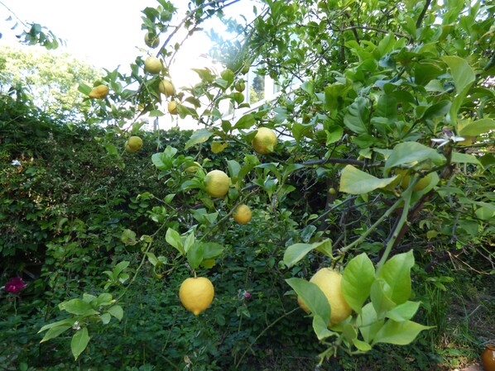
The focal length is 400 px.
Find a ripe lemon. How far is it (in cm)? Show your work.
Position in the image: (331, 294)
Edge pixels: (319, 269), (341, 321)
Span in the image = √((341 − 319)² + (321 − 269)²) = 56 px
Physical span ≈ 7.9 cm
Distance from the camera = focal length × physical span ÷ span in the image = 400 × 7.9 ÷ 56 = 56.4 cm
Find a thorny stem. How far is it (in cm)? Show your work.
Position in the image: (400, 222)
Edge pixels: (377, 273), (416, 176)
Span in the image = √((416 − 377)² + (273 − 176)²) = 105 px
Physical span ≈ 14.9 cm
Distance from the camera = focal length × physical span ÷ span in the image = 400 × 14.9 ÷ 105 = 56.8 cm
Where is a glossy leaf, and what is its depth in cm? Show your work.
Position in the image: (411, 155)
Edge pixels: (386, 159), (442, 154)
Span in the image = √((442 − 386)² + (159 − 154)²) = 56 px
Physical span ≈ 7.8 cm
Distance from the camera = focal length × physical span ÷ span in the image = 400 × 7.8 ÷ 56 = 55.7 cm
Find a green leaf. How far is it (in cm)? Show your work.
Position in the image: (459, 83)
Edge pixels: (456, 126), (460, 58)
Span in the image = √((460 − 456)² + (126 − 58)²) = 68 px
Physical span ≈ 10.1 cm
Distance from the camera = focal length × physical span ÷ span in the image = 400 × 10.1 ÷ 68 = 59.4 cm
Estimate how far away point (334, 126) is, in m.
0.85
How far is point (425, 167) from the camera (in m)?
0.58
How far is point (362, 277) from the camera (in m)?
0.50
